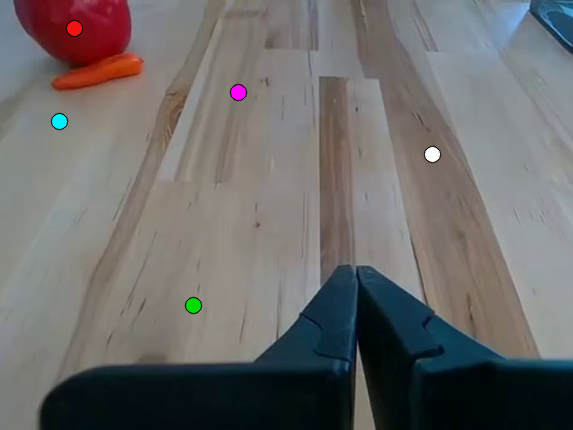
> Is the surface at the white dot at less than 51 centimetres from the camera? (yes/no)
yes
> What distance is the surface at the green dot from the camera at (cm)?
16.4 centimetres
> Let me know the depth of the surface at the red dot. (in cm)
25.2 centimetres
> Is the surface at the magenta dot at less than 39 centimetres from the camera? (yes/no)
yes
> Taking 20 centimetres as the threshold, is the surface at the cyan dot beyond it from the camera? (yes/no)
yes
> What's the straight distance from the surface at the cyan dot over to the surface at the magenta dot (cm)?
11.0 centimetres
